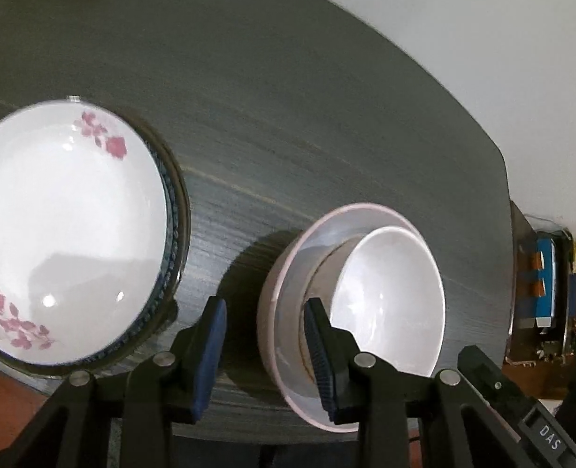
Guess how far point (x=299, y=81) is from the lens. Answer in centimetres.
28.1
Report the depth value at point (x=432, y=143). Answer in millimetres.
375
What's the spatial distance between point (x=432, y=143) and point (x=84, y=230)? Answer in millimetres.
435
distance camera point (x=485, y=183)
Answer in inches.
17.7
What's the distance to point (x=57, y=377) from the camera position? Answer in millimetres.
128
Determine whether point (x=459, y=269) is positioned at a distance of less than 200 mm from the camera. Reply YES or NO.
NO.
